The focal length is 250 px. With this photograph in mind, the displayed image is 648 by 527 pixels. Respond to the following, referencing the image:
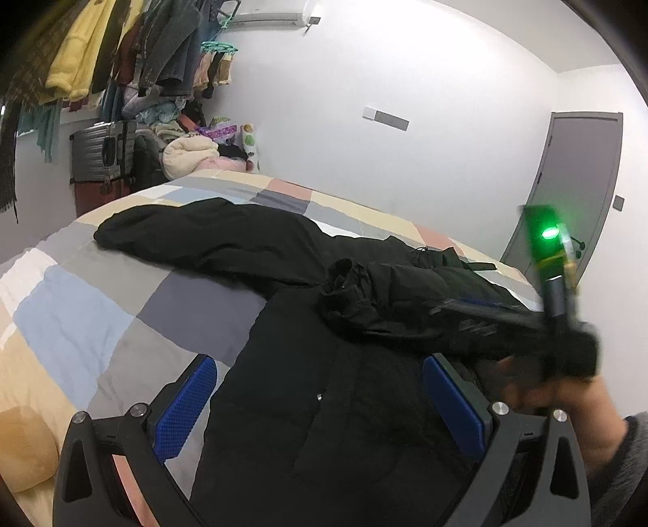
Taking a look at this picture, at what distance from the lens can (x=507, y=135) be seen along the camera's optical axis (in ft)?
4.27

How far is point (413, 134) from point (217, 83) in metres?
1.48

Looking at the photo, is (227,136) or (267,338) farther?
(227,136)

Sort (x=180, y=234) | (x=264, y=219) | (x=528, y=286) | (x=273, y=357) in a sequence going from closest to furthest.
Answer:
(x=273, y=357)
(x=180, y=234)
(x=264, y=219)
(x=528, y=286)

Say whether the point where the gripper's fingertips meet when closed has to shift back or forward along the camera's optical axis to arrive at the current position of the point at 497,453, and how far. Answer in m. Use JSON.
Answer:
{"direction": "back", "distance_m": 0.086}

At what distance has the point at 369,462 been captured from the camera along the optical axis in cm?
15.4

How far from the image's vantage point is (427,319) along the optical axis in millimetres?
295

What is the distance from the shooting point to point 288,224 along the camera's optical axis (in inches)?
17.23

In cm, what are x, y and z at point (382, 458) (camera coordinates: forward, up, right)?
(15.9, -14.1, 4.9)

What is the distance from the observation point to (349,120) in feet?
5.12

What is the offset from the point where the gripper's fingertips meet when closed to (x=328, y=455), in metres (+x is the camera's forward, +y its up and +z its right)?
(0.024, -0.095, 0.005)

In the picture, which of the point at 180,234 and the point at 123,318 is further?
the point at 180,234

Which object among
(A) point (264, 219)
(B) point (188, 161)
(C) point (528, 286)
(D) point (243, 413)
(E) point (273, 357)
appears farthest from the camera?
(B) point (188, 161)

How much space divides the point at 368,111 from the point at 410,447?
195.7 centimetres

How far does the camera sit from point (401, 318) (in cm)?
29.5

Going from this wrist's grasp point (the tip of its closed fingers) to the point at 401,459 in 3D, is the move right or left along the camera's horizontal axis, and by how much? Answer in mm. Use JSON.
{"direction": "right", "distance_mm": 65}

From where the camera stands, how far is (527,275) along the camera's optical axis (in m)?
1.42

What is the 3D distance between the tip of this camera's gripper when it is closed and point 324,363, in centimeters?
12.2

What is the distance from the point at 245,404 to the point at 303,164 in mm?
1917

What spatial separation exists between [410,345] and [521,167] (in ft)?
7.07

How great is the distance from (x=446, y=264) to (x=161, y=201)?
0.81 m

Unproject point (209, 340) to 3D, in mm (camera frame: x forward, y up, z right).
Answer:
(282, -72, -139)

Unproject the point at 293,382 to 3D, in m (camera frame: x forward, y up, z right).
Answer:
(0.214, -0.091, -0.026)

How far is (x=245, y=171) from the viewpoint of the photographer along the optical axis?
172.2 centimetres

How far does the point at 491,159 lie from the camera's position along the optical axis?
145.2 centimetres

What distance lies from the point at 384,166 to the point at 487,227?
1.02 metres
